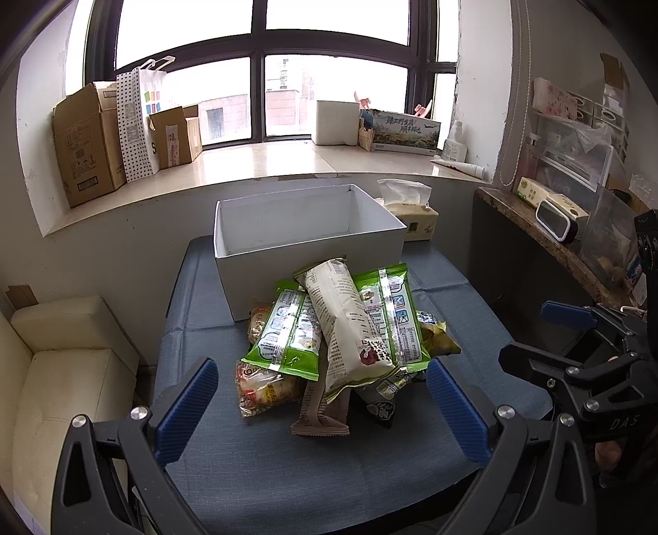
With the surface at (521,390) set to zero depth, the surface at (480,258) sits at 607 mm.
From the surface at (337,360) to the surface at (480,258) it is 913 mm.
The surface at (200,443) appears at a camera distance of 228 mm.
